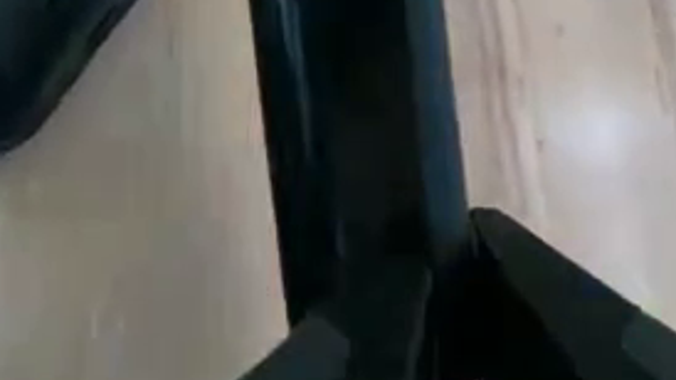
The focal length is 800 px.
Now find how far the battery cover at (346, 124) is from point (351, 139). Answer in cm. 0.2 centimetres
Now find how far point (16, 65) is from point (255, 210). Answer in cm. 4.8 centimetres
Now find how far point (447, 129) is from point (361, 233). Answer in cm. 1.7 centimetres
Now find how far point (502, 18) is from point (191, 302). Answer in cm. 12.4 centimetres
depth of the battery cover at (346, 124)
Answer in cm. Around 10.3 centimetres.
From the camera's point of view, is point (255, 210) or point (502, 18) farther away? Point (502, 18).
